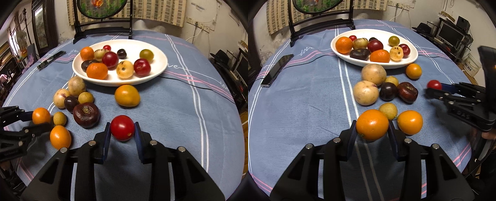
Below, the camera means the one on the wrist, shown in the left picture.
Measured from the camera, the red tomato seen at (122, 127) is 4.0 inches away.
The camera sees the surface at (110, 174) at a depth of 3.8 inches.
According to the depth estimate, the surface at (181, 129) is 5.2 inches from the camera.
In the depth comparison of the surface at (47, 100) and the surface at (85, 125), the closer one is the surface at (85, 125).
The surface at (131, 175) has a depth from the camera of 3.8 inches.
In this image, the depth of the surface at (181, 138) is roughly 4.8 inches.
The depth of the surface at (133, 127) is 4.2 inches.
